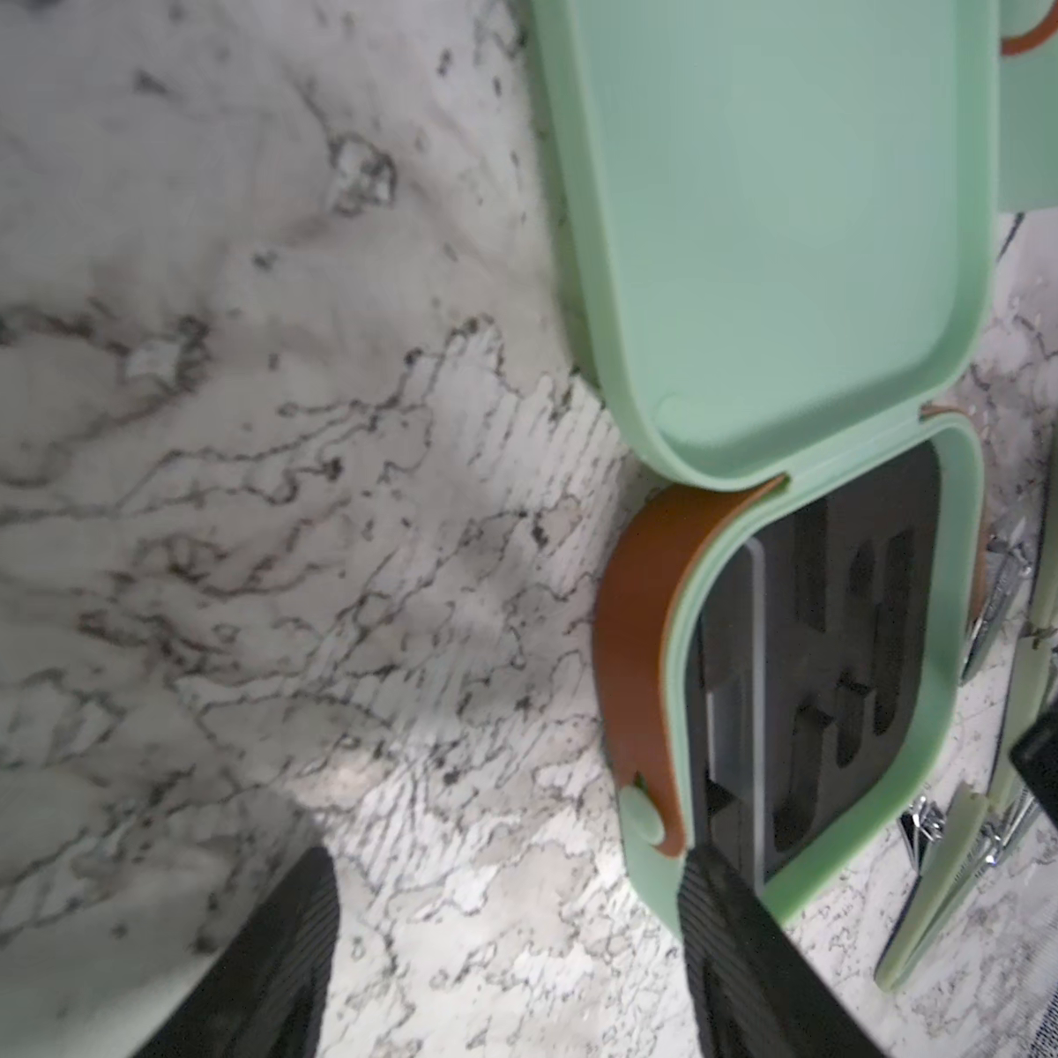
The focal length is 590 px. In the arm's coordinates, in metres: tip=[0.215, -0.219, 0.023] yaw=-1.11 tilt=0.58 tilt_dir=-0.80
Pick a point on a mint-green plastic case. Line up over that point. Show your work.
Mint-green plastic case: pixel (775, 137)
Spot straight below the gripper: (454, 818)
Offset right in the image ≈ 0.055 m
Offset up in the image ≈ 0.106 m
Image right, in the arm's axes = (cos(yaw), sin(yaw)) = (cos(-1.11), sin(-1.11)) = (0.445, -0.896)
Image up, in the arm's axes = (-sin(yaw), cos(yaw)) = (0.896, 0.445)
Move = offset right · image right + offset up · image up = 0.055 · (0.445, -0.896) + 0.106 · (0.896, 0.445) = (0.119, -0.002) m
Target = tip + move = (0.215, -0.219) + (0.119, -0.002) = (0.334, -0.221) m
Distance to move = √(0.119² + (-0.002)²) = 0.119 m
Lined up to begin with (within 0.02 m)? 0.119 ≥ 0.02, so no
